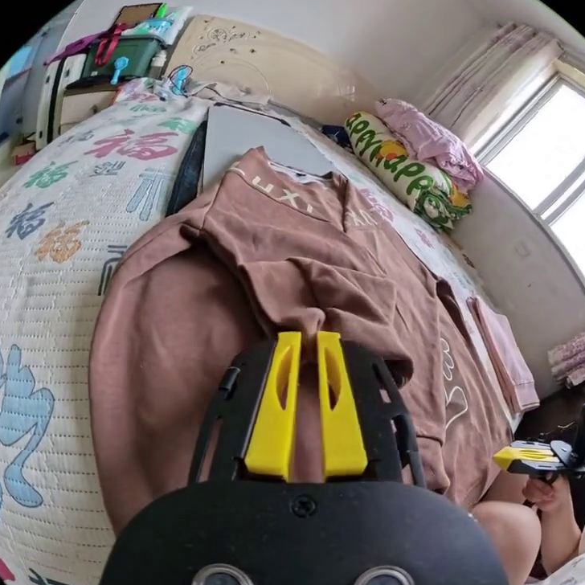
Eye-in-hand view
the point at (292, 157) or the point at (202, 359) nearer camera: The point at (202, 359)
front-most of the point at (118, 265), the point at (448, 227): The point at (118, 265)
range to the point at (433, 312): 0.485 m
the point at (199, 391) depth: 0.201 m
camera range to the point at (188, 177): 0.445 m
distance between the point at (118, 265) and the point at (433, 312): 0.606 m
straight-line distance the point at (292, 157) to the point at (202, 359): 0.853 m
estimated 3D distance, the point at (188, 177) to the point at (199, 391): 0.451 m
